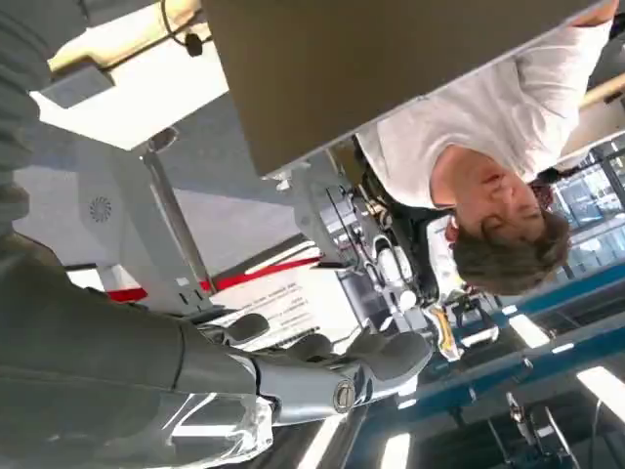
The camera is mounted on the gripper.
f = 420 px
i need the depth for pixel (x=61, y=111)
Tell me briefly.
Depth: 524 millimetres.
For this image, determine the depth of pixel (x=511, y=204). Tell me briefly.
Roughly 800 millimetres from the viewpoint.
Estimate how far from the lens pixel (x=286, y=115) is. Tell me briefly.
About 321 millimetres from the camera.
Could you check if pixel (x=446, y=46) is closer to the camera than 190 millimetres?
Nope.
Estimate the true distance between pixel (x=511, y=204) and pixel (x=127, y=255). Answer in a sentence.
That's roughly 1261 millimetres.
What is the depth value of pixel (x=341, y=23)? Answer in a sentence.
It's 328 millimetres away.
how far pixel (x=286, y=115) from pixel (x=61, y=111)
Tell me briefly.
361 millimetres
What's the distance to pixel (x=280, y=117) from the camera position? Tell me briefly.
About 323 millimetres.
